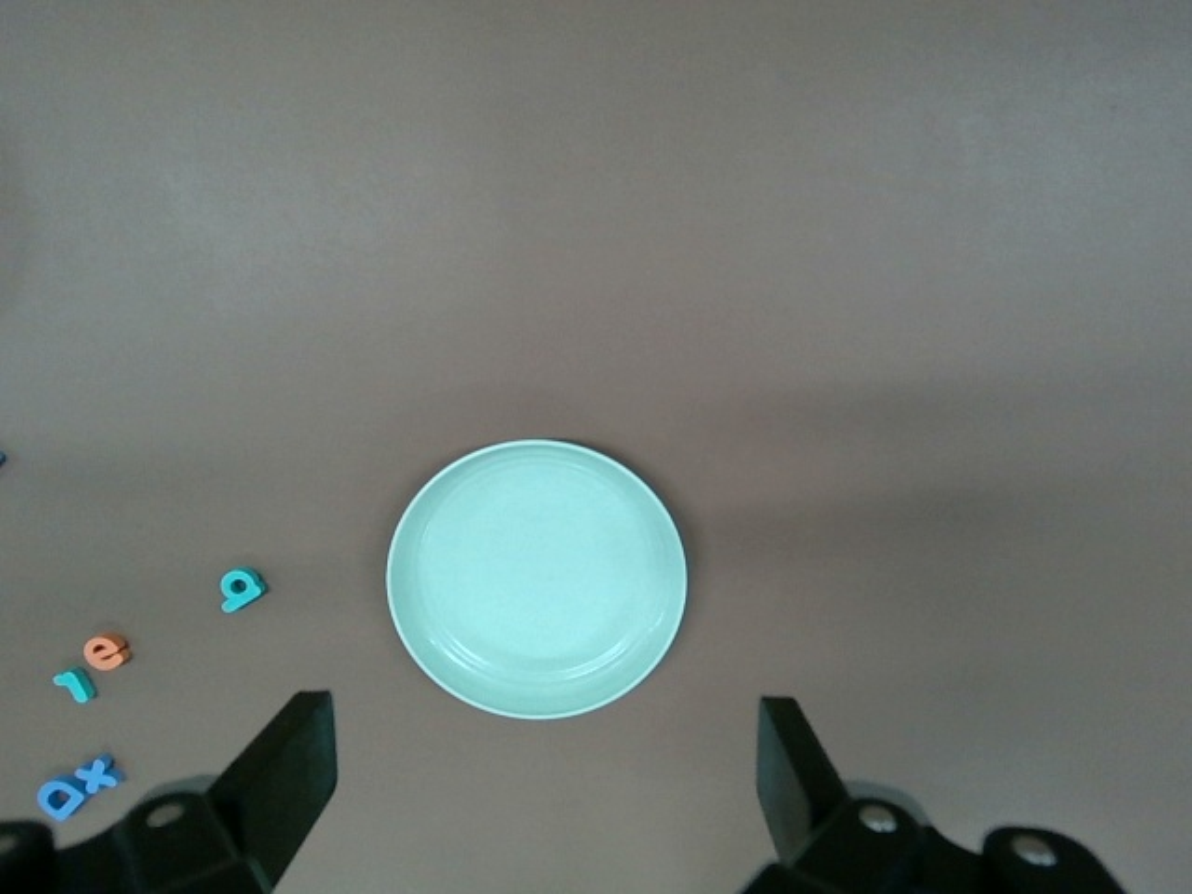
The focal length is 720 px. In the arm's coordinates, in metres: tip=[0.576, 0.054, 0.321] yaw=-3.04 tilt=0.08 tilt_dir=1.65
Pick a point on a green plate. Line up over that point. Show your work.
Green plate: at (537, 576)
Where the gripper would land: (579, 449)
Gap right in the image ≈ -0.032 m
Gap up in the image ≈ -0.092 m
Image right, in the arm's axes = (cos(yaw), sin(yaw)) = (cos(-3.04), sin(-3.04)) = (-0.995, -0.101)
Image up, in the arm's axes = (-sin(yaw), cos(yaw)) = (0.101, -0.995)
Move = gap right · image right + gap up · image up = -0.032 · (-0.995, -0.101) + (-0.092) · (0.101, -0.995) = (0.023, 0.095) m
New position = tip + move = (0.576, 0.054) + (0.023, 0.095) = (0.599, 0.149) m
Distance to move = √(0.023² + 0.095²) = 0.098 m
Already lined up (within 0.02 m)? 0.098 ≥ 0.02, so no
